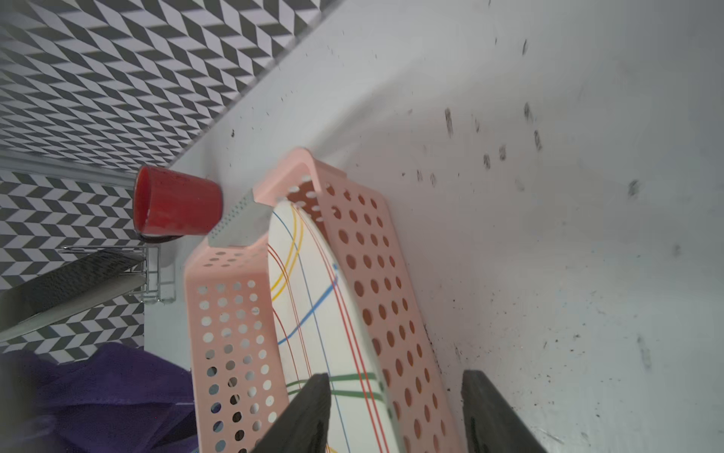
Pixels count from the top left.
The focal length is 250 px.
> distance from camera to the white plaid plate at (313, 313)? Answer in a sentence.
The white plaid plate at (313, 313) has a depth from the camera of 5.9 inches.
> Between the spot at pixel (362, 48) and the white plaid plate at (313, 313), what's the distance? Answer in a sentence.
Taking depth into account, the spot at pixel (362, 48) and the white plaid plate at (313, 313) are 9.6 inches apart.
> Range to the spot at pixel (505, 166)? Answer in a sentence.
The estimated depth of the spot at pixel (505, 166) from the camera is 6.8 inches.
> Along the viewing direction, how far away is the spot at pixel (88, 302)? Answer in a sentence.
The estimated depth of the spot at pixel (88, 302) from the camera is 16.1 inches.
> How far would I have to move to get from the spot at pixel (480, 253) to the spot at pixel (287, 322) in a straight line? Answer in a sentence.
The distance of the spot at pixel (480, 253) from the spot at pixel (287, 322) is about 5.7 inches.
